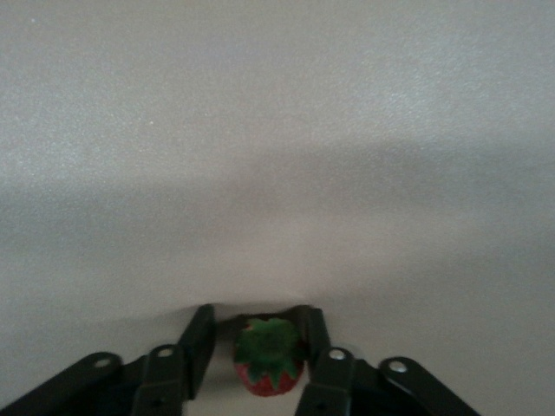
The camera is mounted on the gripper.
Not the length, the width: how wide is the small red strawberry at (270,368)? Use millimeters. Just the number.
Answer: 29
